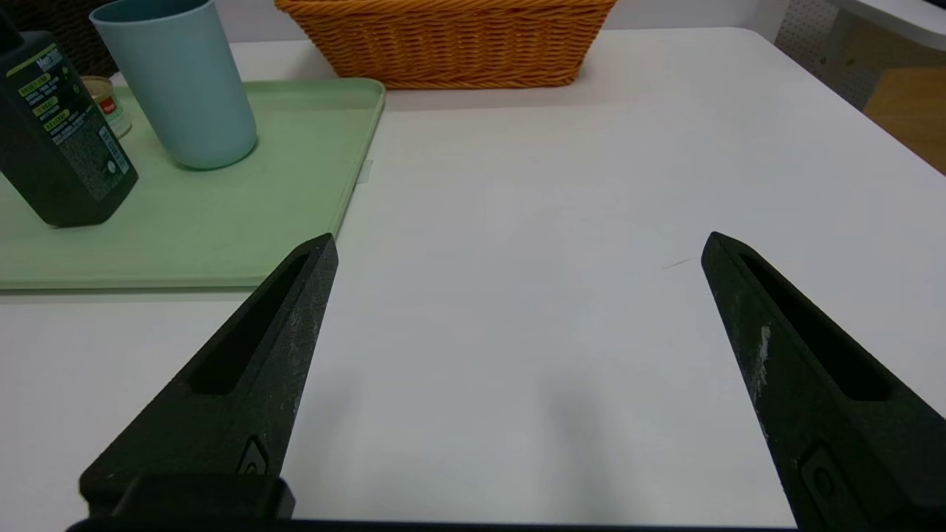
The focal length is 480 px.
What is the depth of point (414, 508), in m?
0.180
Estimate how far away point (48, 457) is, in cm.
19.9
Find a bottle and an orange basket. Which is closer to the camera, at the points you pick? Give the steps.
Bottle: pixel (60, 140), depth ≈ 27.9 cm
Orange basket: pixel (451, 40), depth ≈ 40.8 cm
Depths: 27.9 < 40.8
Closer to the camera: bottle
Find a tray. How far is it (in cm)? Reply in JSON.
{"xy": [222, 222], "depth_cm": 31.1}
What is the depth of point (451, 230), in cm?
29.9
